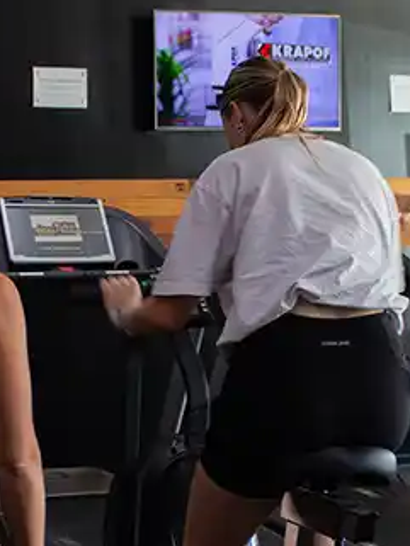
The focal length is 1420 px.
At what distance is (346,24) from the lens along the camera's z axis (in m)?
6.98

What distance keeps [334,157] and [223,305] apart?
381mm

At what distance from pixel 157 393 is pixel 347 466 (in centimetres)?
398

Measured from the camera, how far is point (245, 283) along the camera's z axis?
278cm

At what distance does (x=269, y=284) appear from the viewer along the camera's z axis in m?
2.75

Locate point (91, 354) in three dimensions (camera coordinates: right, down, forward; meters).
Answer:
(-0.53, 0.38, 6.58)

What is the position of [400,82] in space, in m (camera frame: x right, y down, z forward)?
(0.96, -0.94, 7.09)

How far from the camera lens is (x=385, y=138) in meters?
7.08

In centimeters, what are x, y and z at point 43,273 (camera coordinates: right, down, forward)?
(-63, 0, 554)

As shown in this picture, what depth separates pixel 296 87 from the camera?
2959 mm

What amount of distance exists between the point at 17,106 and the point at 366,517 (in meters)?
4.23

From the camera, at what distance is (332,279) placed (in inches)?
108

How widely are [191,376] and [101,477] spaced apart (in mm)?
2621

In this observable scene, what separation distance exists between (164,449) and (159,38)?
11.8 ft

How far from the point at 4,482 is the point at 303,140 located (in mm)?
1065

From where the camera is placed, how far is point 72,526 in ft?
16.8

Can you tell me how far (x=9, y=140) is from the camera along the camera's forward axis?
252 inches

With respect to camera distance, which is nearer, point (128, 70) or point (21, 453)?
point (21, 453)

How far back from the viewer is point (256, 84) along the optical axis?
116 inches
